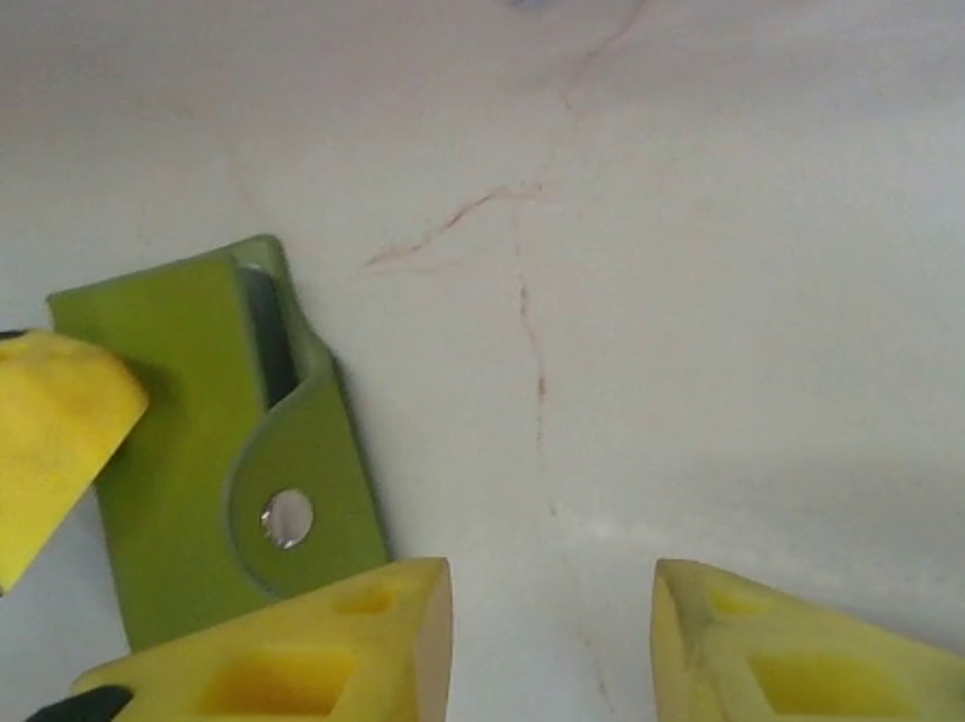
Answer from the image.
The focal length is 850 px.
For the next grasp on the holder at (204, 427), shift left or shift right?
Left.

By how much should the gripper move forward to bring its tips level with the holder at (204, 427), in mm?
76 mm.

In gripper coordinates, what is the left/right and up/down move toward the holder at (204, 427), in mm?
73 mm left, 31 mm down.

